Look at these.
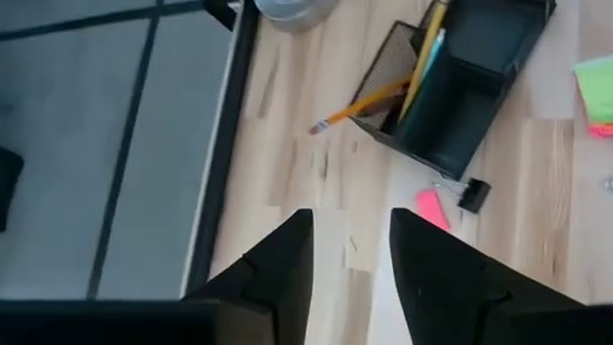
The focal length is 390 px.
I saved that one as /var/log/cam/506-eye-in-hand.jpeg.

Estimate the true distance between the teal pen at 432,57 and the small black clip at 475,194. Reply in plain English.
Estimated: 5.7 in.

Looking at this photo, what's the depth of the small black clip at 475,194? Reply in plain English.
Looks like 15.1 in.

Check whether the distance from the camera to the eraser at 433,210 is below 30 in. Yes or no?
yes

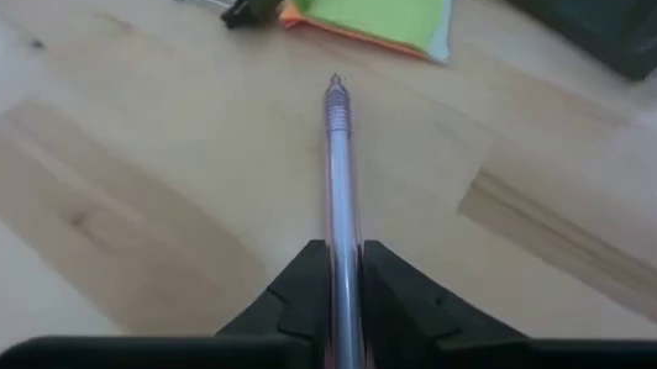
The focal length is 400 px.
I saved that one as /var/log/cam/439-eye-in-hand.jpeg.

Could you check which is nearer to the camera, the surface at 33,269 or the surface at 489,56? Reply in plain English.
the surface at 33,269

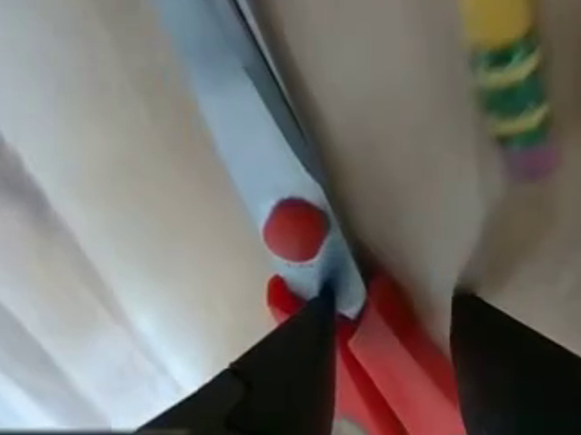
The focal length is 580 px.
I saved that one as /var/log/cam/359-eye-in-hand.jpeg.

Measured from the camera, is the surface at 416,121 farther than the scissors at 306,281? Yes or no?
no

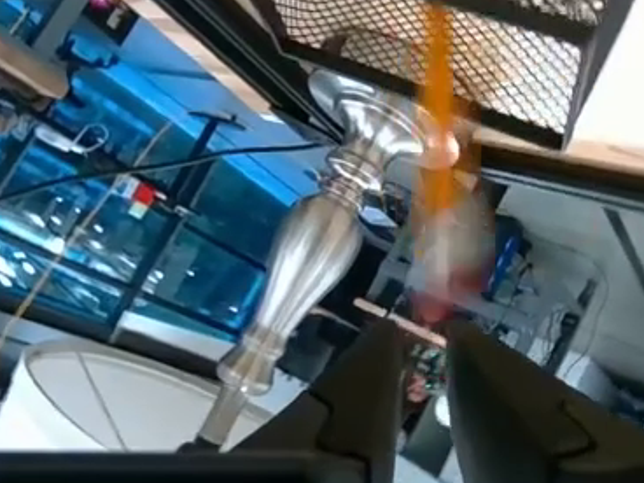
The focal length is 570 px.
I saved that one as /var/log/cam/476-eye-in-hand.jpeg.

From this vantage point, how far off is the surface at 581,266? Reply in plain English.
The depth is 128.8 in.

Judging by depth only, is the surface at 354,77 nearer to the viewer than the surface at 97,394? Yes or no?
yes

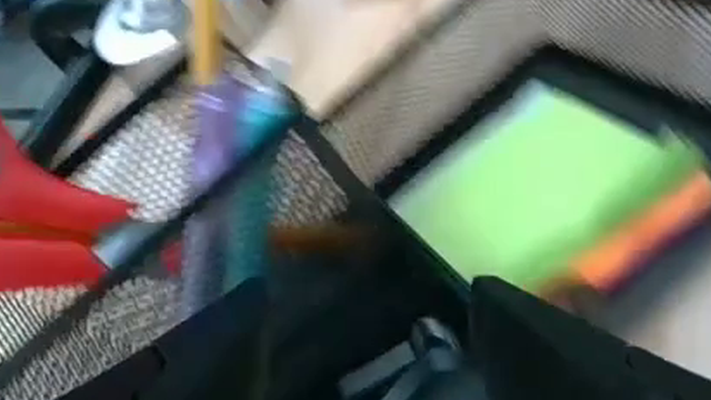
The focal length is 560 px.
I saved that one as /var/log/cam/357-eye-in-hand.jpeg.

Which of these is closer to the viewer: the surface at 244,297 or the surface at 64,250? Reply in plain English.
The surface at 244,297, it seems.

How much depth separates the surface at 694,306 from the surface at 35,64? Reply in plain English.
It's 104.4 in deeper.

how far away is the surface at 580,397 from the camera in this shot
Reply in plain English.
About 2.7 in.

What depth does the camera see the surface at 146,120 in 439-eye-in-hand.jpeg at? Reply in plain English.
5.8 in, roughly.

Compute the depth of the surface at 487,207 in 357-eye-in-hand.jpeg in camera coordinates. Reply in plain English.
The surface at 487,207 in 357-eye-in-hand.jpeg sits about 7.4 in away.

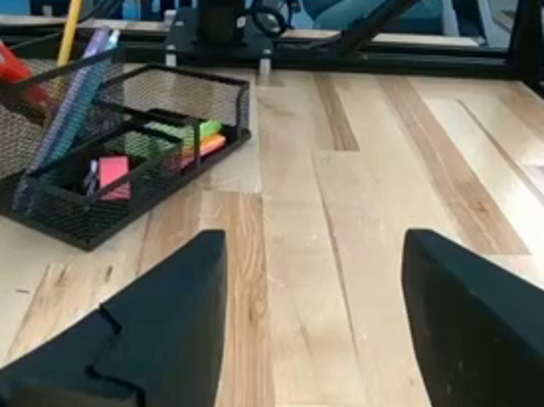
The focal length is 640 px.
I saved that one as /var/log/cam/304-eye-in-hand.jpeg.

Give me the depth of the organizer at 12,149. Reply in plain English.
About 16.7 in.

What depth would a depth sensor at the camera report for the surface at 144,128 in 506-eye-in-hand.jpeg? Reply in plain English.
75.6 in or so.

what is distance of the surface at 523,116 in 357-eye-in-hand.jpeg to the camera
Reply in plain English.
8.2 in.

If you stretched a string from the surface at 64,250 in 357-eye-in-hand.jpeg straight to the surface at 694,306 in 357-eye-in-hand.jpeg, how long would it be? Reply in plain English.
About 6.7 in, straight-line.

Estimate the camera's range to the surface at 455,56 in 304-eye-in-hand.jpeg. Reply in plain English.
Maybe 30.6 in.

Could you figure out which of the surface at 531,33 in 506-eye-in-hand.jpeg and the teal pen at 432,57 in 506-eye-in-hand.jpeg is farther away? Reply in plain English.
My answer is the surface at 531,33 in 506-eye-in-hand.jpeg.

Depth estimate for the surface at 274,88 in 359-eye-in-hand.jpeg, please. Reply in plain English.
3.3 in or so.

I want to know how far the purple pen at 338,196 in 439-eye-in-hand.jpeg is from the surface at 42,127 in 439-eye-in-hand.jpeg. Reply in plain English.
Close to 4.5 in.

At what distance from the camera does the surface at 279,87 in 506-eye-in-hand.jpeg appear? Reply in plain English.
It's about 21.1 in away.

